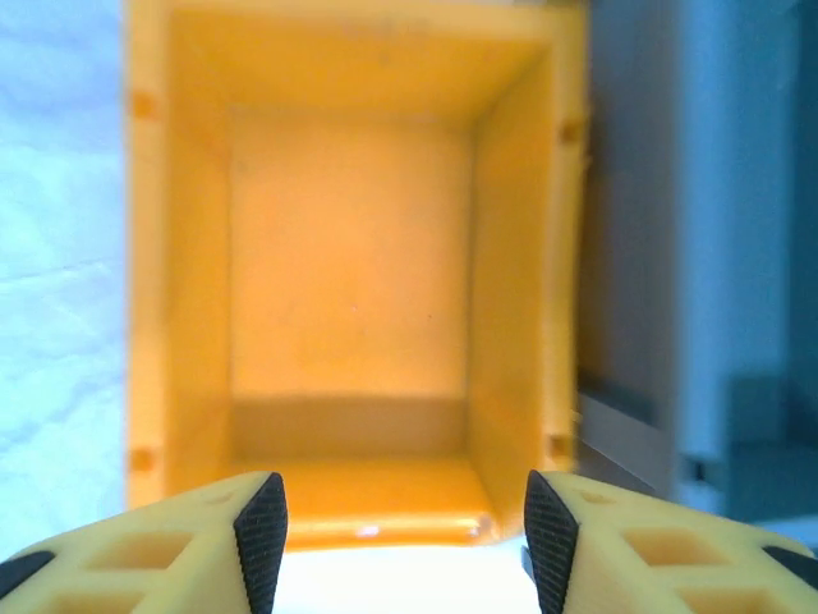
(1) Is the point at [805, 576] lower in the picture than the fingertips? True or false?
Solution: True.
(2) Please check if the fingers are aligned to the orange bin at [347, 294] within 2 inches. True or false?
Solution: true
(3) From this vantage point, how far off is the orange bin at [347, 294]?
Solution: 8.2 inches.
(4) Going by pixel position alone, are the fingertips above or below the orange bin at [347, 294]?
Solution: Below.
